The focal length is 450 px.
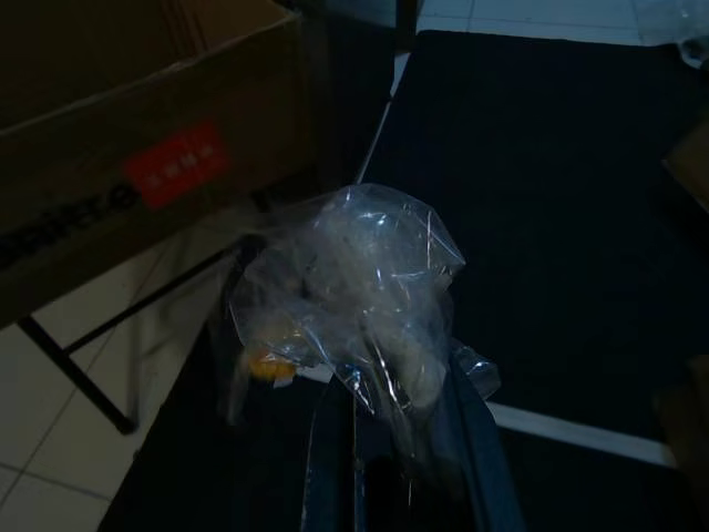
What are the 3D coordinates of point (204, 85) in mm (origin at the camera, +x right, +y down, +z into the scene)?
(-137, -156, 403)

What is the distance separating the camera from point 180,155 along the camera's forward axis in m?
0.431

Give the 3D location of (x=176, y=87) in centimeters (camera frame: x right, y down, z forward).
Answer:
(-15.5, -14.8, 38.7)

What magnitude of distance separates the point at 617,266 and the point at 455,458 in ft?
3.194

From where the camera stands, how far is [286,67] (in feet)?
1.479

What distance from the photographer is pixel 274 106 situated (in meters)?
0.471

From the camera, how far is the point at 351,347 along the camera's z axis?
83 millimetres

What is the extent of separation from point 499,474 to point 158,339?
0.913m

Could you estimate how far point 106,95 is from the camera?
354 mm

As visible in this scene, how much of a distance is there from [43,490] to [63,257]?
21.87 inches

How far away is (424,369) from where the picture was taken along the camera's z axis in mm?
81

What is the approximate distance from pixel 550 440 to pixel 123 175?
0.700 m

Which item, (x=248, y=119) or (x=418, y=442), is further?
(x=248, y=119)

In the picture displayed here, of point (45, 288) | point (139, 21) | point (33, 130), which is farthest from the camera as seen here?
point (139, 21)

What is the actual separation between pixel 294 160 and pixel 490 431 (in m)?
0.493

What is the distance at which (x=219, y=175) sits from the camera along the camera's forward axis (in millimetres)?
479

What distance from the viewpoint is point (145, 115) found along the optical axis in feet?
1.257

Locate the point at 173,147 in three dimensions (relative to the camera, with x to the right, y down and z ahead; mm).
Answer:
(-172, -104, 420)

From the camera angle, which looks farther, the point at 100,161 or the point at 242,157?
the point at 242,157

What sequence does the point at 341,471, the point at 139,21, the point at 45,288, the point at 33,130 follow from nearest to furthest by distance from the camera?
the point at 341,471, the point at 33,130, the point at 45,288, the point at 139,21

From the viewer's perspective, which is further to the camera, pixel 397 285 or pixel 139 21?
pixel 139 21

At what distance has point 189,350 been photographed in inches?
33.74

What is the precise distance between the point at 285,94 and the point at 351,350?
437 mm
